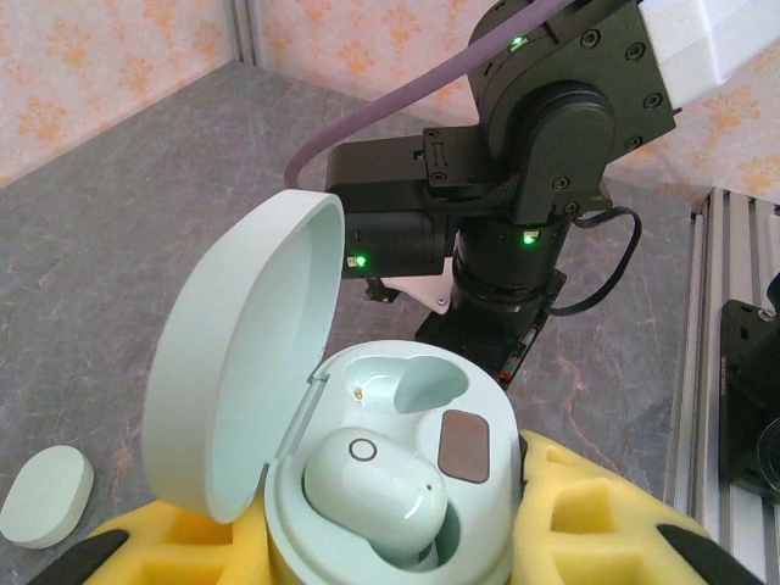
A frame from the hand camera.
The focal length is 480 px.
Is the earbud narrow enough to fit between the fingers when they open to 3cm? Yes.
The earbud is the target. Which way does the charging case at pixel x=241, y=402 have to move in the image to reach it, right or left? right
